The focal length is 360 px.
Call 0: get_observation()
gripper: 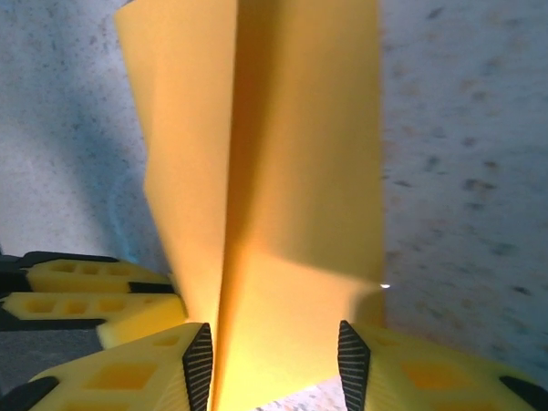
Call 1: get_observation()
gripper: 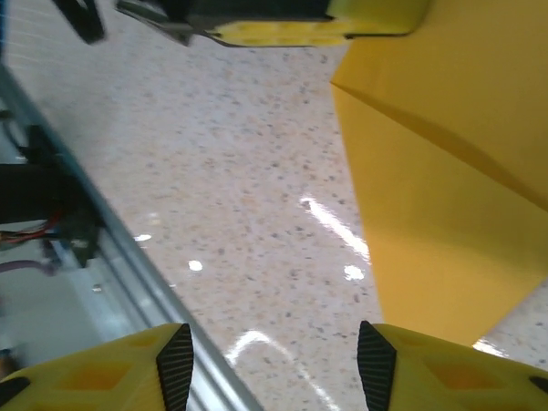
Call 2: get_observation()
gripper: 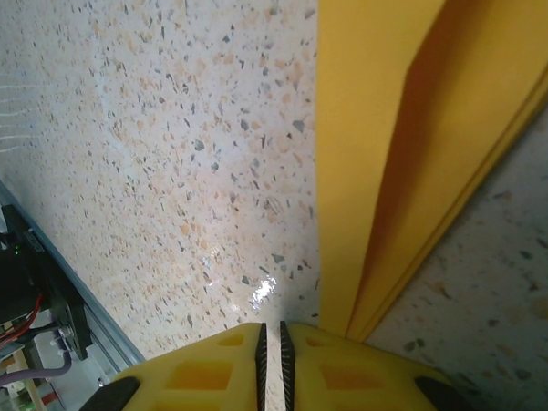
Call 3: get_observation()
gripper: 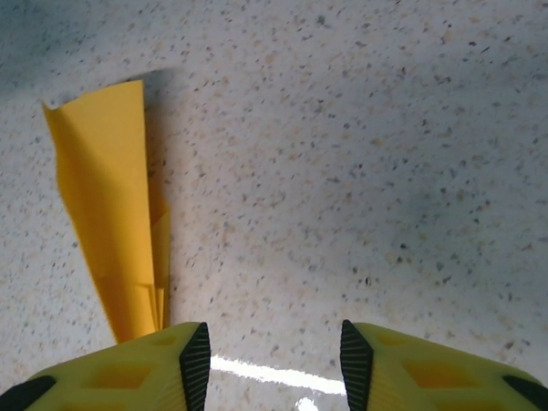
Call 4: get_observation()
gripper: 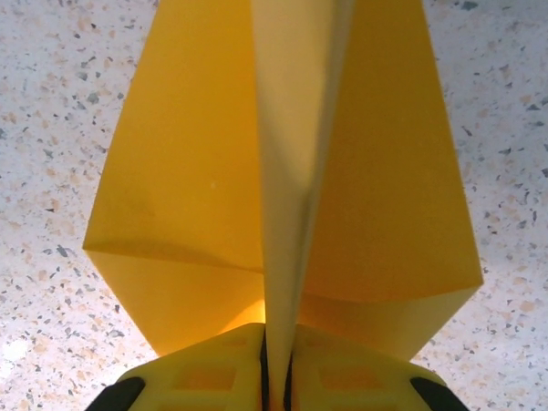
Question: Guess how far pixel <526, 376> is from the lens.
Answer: ~126 millimetres

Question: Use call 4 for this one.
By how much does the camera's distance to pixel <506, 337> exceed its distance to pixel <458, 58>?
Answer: ~25 millimetres

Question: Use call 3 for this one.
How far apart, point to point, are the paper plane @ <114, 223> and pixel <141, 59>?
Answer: ~90 millimetres

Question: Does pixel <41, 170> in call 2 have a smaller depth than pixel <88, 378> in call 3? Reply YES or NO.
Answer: NO

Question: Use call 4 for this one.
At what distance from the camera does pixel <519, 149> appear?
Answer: ~104 millimetres

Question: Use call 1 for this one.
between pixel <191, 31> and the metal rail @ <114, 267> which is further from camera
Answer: the metal rail @ <114, 267>

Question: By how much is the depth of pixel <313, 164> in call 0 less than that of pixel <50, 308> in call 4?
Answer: 51 millimetres

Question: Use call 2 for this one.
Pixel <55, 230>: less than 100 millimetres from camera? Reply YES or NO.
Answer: NO

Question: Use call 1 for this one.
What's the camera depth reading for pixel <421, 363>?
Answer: ~67 millimetres

